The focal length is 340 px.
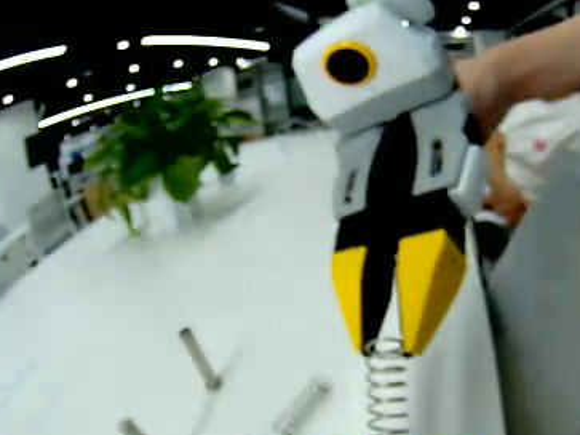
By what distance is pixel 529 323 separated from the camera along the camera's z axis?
200 millimetres

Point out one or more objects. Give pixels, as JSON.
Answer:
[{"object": "held spring", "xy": [387, 400]}]

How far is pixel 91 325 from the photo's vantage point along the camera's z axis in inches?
16.16

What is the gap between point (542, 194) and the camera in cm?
24.2

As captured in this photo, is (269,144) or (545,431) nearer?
(545,431)

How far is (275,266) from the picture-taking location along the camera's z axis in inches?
16.81

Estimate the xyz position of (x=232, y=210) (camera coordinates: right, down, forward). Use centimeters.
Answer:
(-12.2, -1.8, 71.4)

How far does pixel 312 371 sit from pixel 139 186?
532mm

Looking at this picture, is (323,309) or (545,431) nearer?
(545,431)

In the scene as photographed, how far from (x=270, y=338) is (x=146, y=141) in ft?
1.52

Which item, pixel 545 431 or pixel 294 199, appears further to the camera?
pixel 294 199

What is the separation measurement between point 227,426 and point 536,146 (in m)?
0.96

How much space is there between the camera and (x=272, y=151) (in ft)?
4.74

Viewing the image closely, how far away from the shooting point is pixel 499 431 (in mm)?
145

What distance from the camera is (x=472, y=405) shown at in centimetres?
17.1

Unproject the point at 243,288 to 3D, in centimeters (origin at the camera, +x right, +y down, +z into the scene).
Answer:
(-5.6, 8.1, 39.4)

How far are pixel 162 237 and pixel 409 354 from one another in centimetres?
64.4

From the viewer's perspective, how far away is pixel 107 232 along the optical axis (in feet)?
2.91
